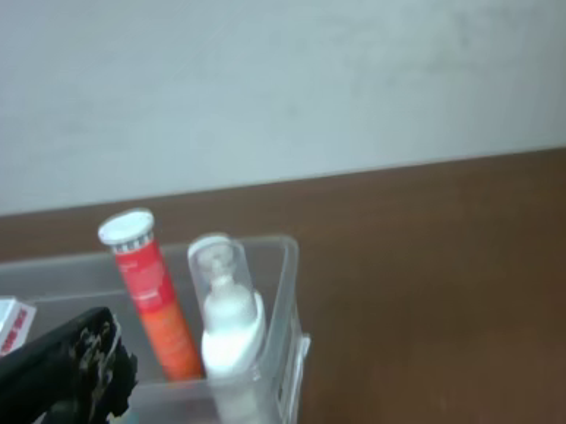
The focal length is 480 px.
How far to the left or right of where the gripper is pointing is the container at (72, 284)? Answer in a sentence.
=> The side offset from the fingertips to the container at (72, 284) works out to 21.6cm left.
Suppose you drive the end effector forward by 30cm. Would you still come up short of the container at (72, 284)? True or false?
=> False.
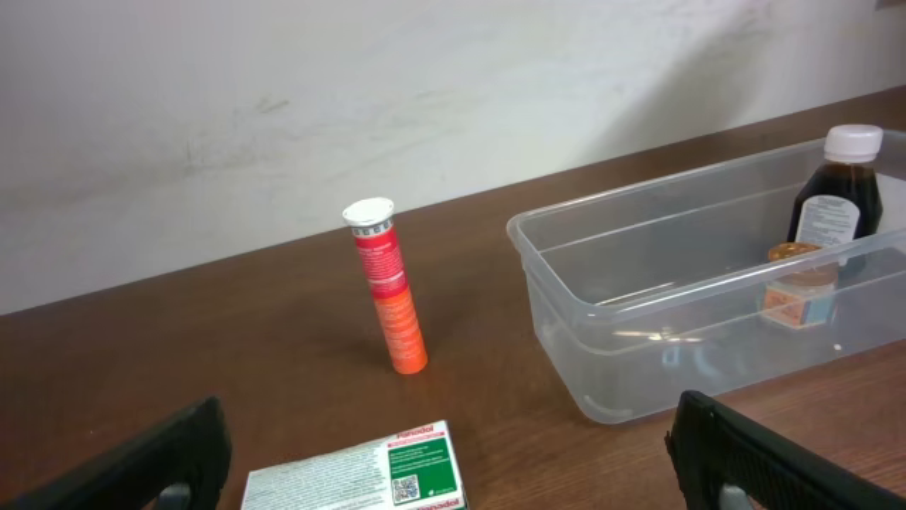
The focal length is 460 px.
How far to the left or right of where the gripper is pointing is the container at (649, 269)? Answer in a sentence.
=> The side offset from the fingertips to the container at (649, 269) works out to 16.3cm right.
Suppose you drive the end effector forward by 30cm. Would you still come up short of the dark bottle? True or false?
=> False.
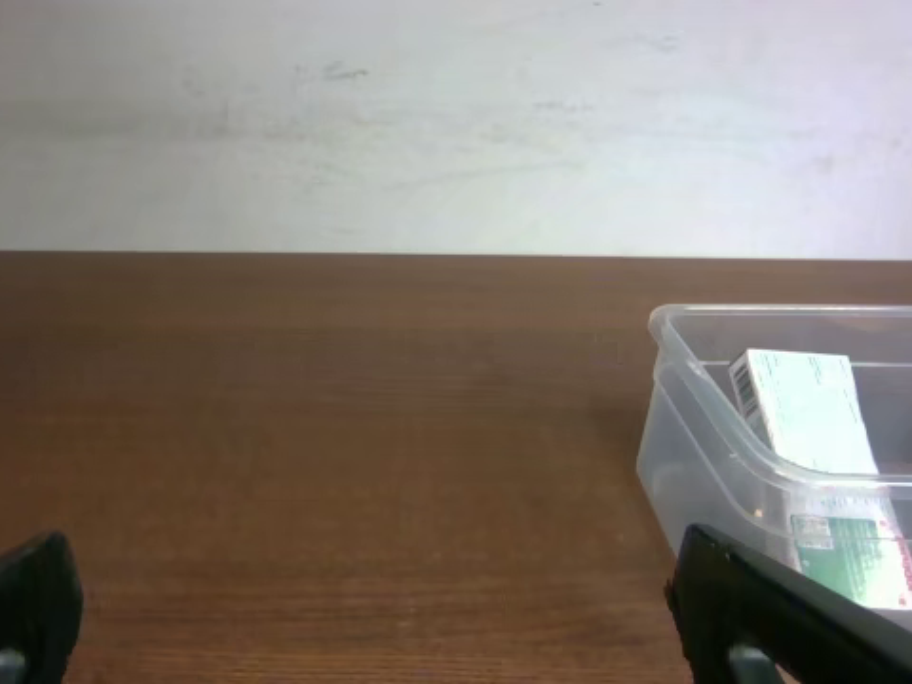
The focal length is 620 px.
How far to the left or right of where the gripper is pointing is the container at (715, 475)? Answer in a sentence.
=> The side offset from the fingertips to the container works out to 13.6cm right.
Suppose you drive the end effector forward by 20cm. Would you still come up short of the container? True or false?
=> False.
